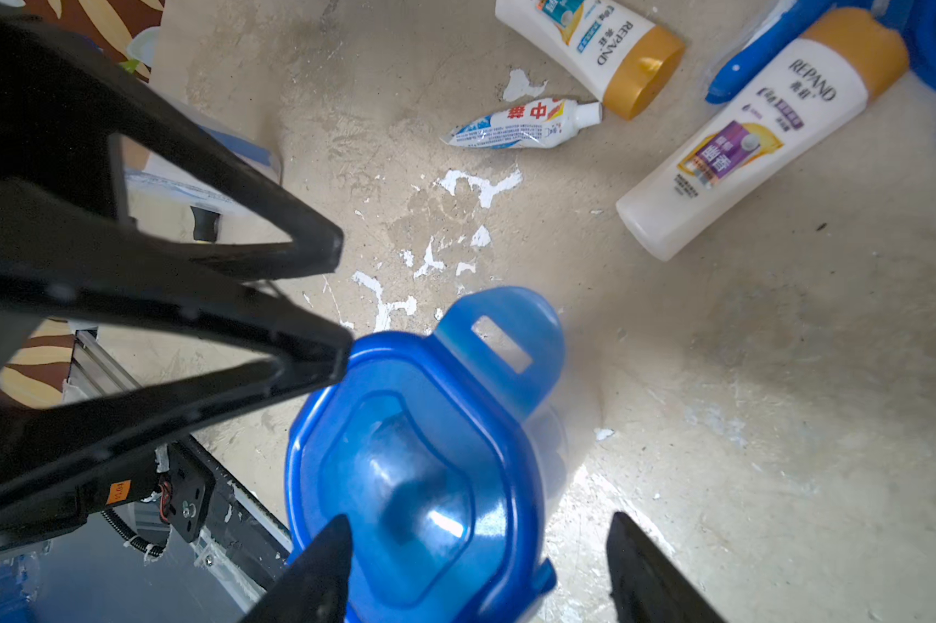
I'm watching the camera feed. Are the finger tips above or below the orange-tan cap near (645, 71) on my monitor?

In the image, the finger tips are below the orange-tan cap near (645, 71).

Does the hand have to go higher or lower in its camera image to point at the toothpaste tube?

In the picture, up.

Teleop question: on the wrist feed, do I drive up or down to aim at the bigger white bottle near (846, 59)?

Should be up.

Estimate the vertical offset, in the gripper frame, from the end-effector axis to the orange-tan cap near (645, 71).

Move the gripper 0.112 m up.

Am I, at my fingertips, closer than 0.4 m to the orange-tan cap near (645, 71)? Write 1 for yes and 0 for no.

1

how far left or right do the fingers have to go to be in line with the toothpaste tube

Estimate: 0.040 m right.

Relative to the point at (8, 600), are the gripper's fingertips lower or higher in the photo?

In the photo, the gripper's fingertips appear higher than the point at (8, 600).

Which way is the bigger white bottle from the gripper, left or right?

Hmm, right.

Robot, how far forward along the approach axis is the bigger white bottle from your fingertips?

Something like 0.127 m.

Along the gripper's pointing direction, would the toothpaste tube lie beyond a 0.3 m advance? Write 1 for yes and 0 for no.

0

